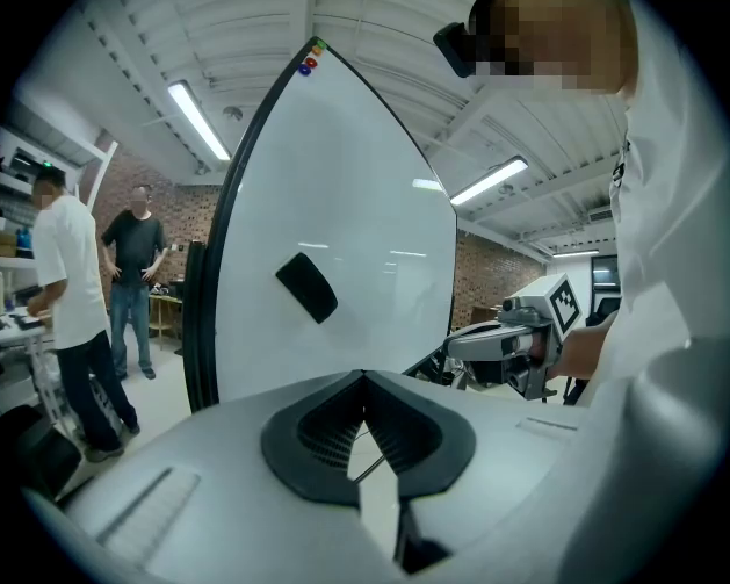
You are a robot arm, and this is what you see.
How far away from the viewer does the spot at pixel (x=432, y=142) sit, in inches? 60.6in
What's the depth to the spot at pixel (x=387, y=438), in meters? 0.079m
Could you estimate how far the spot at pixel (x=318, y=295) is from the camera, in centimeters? 30.3cm
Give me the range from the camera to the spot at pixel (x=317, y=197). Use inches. 11.2in
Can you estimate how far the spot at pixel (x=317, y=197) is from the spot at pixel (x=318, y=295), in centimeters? 17.6cm
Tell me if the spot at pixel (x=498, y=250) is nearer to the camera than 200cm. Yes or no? no
